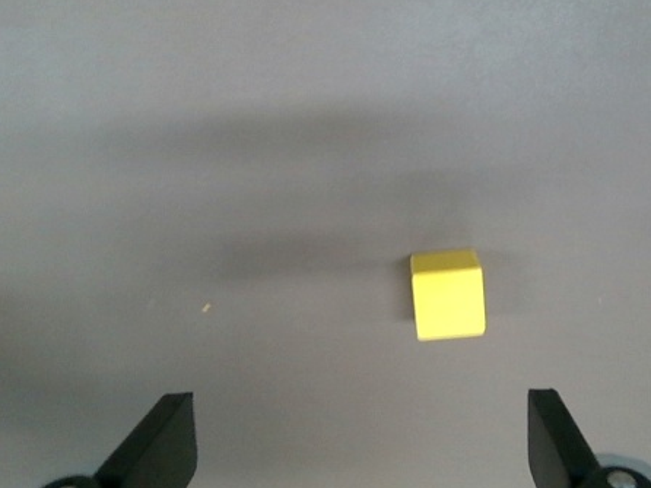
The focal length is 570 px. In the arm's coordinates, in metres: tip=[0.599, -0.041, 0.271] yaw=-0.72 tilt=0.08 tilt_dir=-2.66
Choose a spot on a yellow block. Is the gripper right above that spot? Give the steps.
Yellow block: pixel (445, 276)
Going straight down, the gripper lands at: (392, 203)
Offset right in the picture ≈ 0.039 m
Offset up in the picture ≈ -0.043 m
Picture right, in the arm's axes = (cos(yaw), sin(yaw)) = (cos(-0.72), sin(-0.72)) = (0.752, -0.659)
Picture up, in the arm's axes = (-sin(yaw), cos(yaw)) = (0.659, 0.752)
Move = offset right × picture right + offset up × picture up = 0.039 × (0.752, -0.659) + (-0.043) × (0.659, 0.752) = (0.001, -0.058) m
Goal = tip + move = (0.599, -0.041) + (0.001, -0.058) = (0.600, -0.099) m
Distance to move = √(0.001² + (-0.058)²) = 0.058 m
Lined up (within 0.02 m)? 0.058 ≥ 0.02, so no
